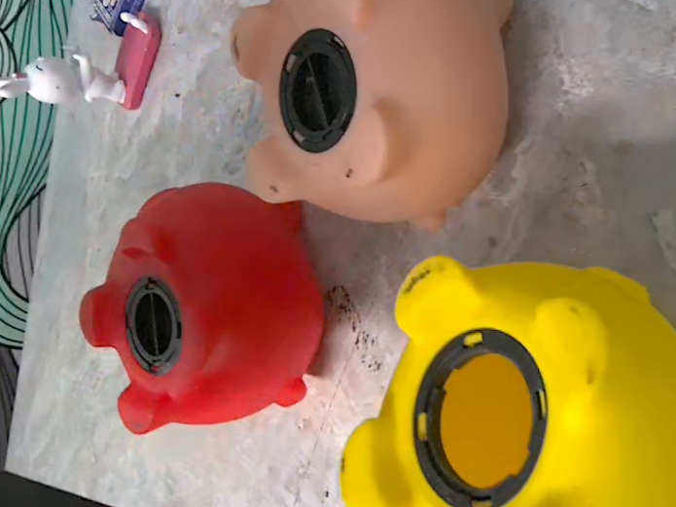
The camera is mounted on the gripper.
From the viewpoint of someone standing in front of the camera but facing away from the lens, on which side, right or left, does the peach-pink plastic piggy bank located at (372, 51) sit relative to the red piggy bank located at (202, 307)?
right
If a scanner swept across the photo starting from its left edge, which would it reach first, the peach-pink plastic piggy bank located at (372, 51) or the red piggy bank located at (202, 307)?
the red piggy bank
